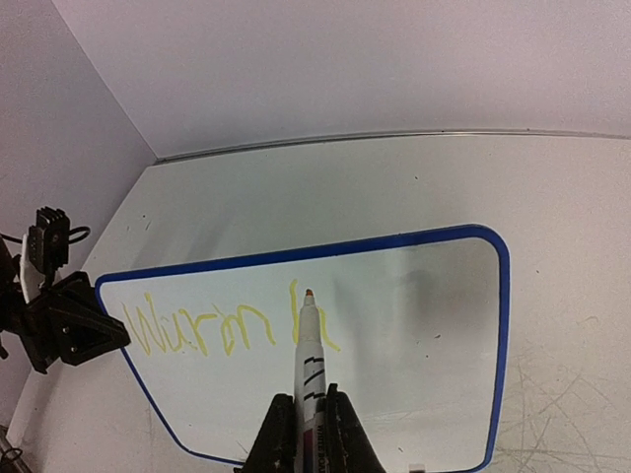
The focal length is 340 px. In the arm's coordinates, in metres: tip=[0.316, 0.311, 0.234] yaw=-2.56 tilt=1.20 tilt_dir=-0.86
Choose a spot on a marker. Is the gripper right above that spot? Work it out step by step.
Marker: at (310, 379)
Going straight down, the gripper lands at: (385, 447)
Offset right in the picture ≈ -0.001 m
Offset up in the picture ≈ 0.008 m
Picture right, in the arm's axes = (cos(yaw), sin(yaw)) = (cos(-2.56), sin(-2.56)) = (-0.836, -0.549)
Picture up, in the arm's axes = (-sin(yaw), cos(yaw)) = (0.549, -0.836)
Move = offset right × picture right + offset up × picture up = -0.001 × (-0.836, -0.549) + 0.008 × (0.549, -0.836) = (0.005, -0.006) m
New position = tip + move = (0.316, 0.311) + (0.005, -0.006) = (0.321, 0.305) m
Distance to move = √(0.005² + (-0.006)²) = 0.008 m
Lined up (within 0.02 m)? 0.008 < 0.02, so yes
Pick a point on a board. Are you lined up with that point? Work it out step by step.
Board: at (412, 304)
Going straight down, the gripper lands at: (385, 447)
Offset right in the picture ≈ 0.035 m
Offset up in the picture ≈ 0.066 m
Picture right, in the arm's axes = (cos(yaw), sin(yaw)) = (cos(-2.56), sin(-2.56)) = (-0.836, -0.549)
Picture up, in the arm's axes = (-sin(yaw), cos(yaw)) = (0.549, -0.836)
Move = offset right × picture right + offset up × picture up = 0.035 × (-0.836, -0.549) + 0.066 × (0.549, -0.836) = (0.007, -0.074) m
New position = tip + move = (0.316, 0.311) + (0.007, -0.074) = (0.323, 0.237) m
Distance to move = √(0.007² + (-0.074)²) = 0.074 m
Lined up (within 0.02 m)? 0.074 ≥ 0.02, so no
